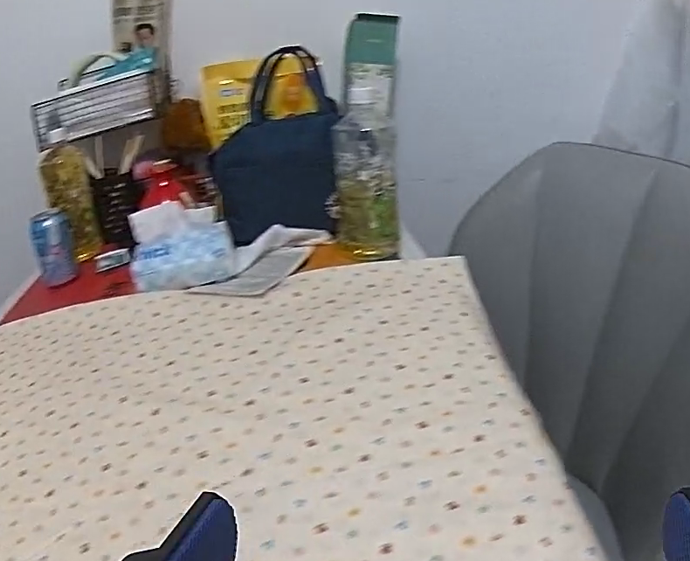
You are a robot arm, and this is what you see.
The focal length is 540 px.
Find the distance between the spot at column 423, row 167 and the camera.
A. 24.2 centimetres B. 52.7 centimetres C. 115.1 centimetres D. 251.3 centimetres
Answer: C. 115.1 centimetres
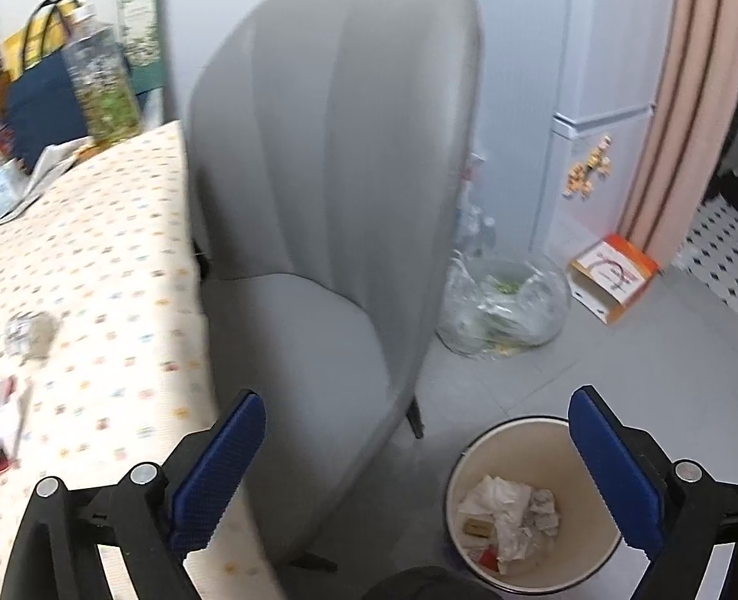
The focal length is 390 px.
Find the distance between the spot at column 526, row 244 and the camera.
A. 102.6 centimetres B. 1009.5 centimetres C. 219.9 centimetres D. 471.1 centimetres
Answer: A. 102.6 centimetres
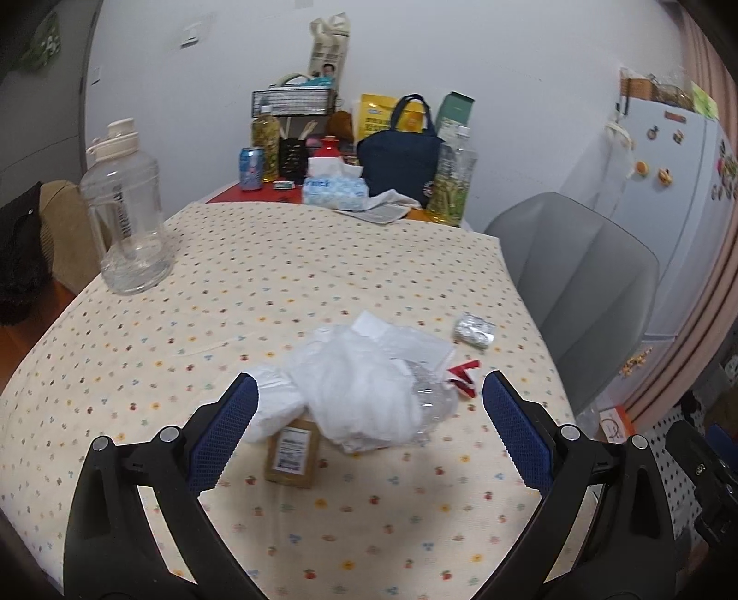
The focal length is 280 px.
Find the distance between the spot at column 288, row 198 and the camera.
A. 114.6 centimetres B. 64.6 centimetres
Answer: B. 64.6 centimetres
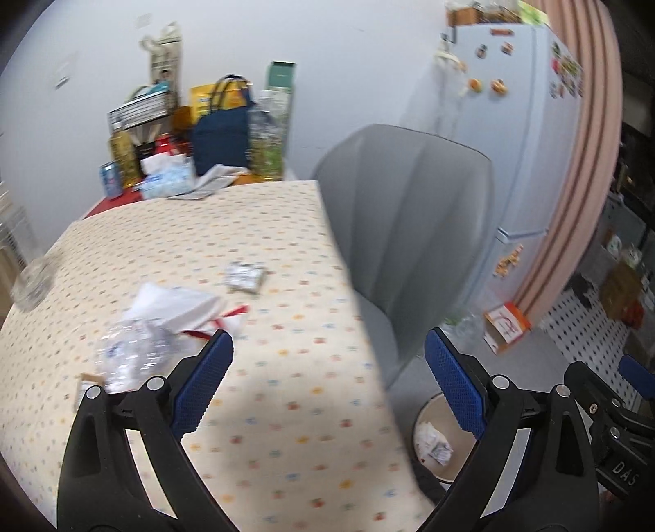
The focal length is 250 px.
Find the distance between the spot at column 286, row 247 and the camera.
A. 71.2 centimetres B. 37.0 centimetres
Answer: B. 37.0 centimetres
